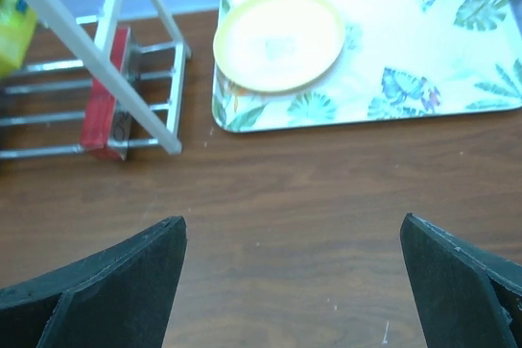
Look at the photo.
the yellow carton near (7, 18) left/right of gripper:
Left.
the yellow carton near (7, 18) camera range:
36.8 centimetres.
